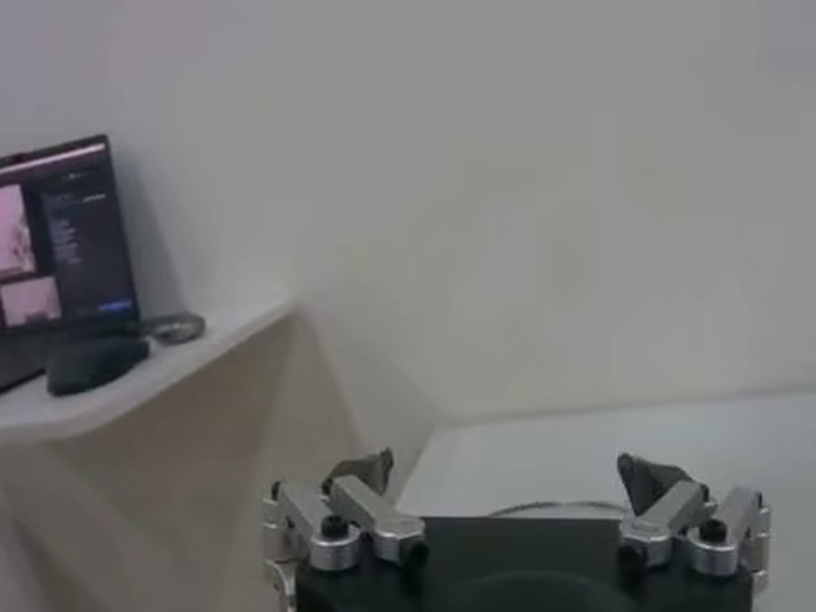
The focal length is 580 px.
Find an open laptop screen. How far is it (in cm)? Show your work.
Location: (34, 244)
Edges: (7, 158), (36, 328)
Size in the image = sqrt((36 - 7)^2 + (328 - 158)^2) = 172 px
Real size ≈ 23.1 cm
Distance from the camera = focal length * real size / size in the image = 580 * 23.1 / 172 = 77.9 cm
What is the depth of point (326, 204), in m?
0.728
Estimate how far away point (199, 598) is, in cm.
96.7
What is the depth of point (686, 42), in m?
0.605
